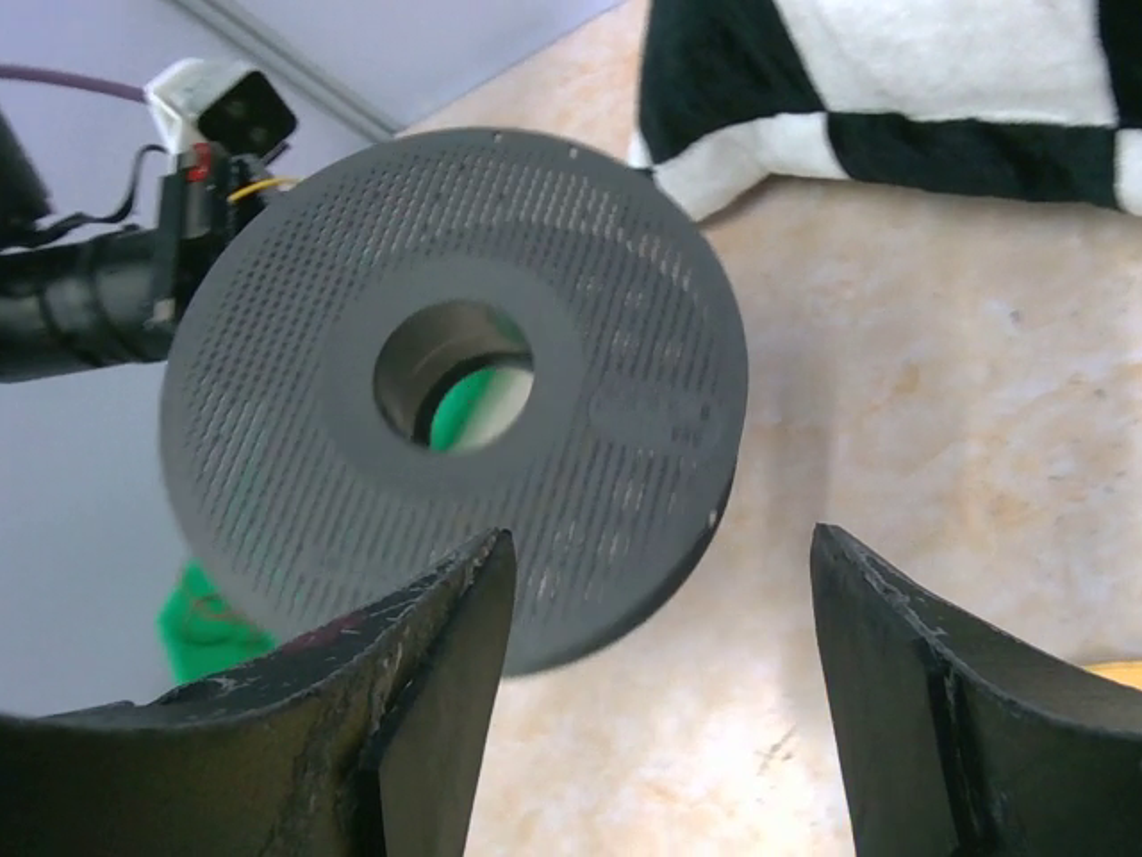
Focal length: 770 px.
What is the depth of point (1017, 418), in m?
0.343
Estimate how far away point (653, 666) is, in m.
0.418
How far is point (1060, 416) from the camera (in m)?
0.332
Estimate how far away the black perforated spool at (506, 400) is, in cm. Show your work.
Physical size: about 19.7 cm
Opposite edges: (171, 350), (739, 436)
Apparent size = sqrt((739 - 171)^2 + (436 - 350)^2) = 574 px
Depth = focal length * physical size / apparent size = 770 * 19.7 / 574 = 26.4 cm
